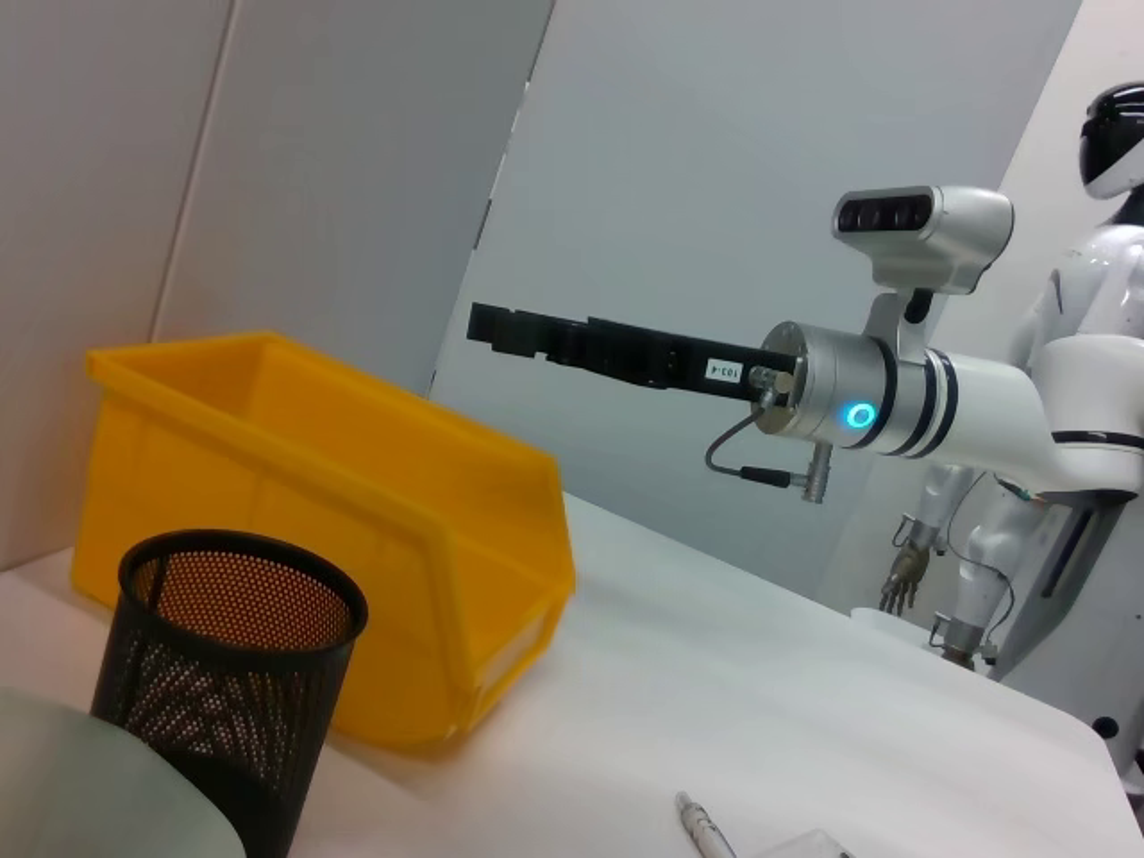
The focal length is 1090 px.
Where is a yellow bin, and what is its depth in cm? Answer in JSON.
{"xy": [342, 519], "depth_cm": 45.9}
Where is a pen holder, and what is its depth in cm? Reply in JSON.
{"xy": [242, 671], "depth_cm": 34.0}
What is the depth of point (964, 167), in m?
0.889
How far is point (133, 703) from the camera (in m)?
0.349
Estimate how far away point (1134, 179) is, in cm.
187.4
